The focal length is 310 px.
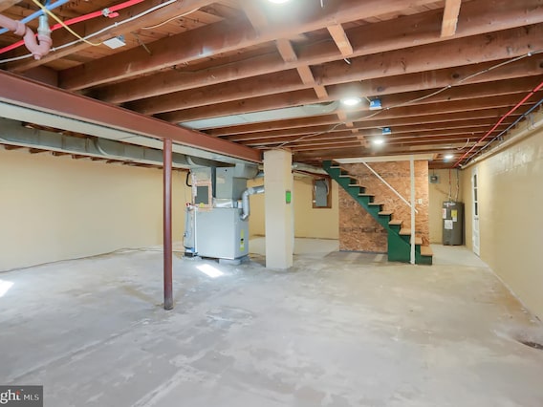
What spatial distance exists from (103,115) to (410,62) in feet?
8.92

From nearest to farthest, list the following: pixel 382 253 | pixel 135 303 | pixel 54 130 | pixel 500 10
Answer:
pixel 500 10
pixel 135 303
pixel 54 130
pixel 382 253

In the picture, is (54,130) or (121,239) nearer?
(54,130)

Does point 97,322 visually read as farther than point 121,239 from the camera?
No

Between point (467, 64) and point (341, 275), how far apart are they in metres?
3.56

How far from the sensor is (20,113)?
2.71 meters

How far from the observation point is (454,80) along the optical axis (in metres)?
2.45

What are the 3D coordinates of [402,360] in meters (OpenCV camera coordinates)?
(1.01, 1.21, 2.36)

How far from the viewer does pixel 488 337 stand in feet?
8.95

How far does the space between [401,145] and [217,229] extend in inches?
148

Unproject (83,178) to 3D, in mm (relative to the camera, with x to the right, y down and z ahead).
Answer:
(-4193, -566, 7160)

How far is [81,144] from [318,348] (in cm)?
422

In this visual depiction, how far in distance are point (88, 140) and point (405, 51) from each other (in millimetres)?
4398

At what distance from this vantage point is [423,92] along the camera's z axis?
2.89m

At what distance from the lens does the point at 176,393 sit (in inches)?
80.0

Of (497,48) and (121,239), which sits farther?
(121,239)

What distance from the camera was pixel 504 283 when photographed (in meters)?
4.37

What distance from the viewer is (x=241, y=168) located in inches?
241

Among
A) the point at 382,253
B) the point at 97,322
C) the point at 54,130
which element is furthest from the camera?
the point at 382,253

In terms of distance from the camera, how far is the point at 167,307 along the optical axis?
3623 mm

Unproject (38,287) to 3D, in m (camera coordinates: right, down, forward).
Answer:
(-3.37, 1.22, 4.67)

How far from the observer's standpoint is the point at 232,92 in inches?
114

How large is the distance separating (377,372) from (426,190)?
5402 mm
